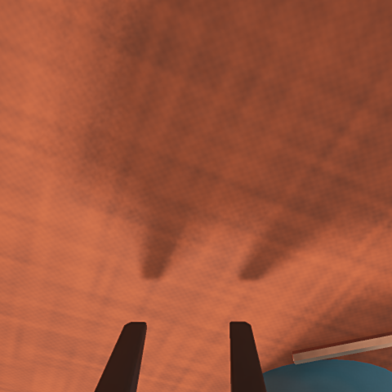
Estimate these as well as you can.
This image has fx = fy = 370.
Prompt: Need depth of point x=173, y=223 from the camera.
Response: 10.5 centimetres

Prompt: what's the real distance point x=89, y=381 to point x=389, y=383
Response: 12.0 centimetres

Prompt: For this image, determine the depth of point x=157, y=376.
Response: 15.2 centimetres

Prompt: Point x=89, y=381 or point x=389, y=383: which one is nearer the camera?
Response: point x=389, y=383

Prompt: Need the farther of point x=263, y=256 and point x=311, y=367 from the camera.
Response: point x=311, y=367

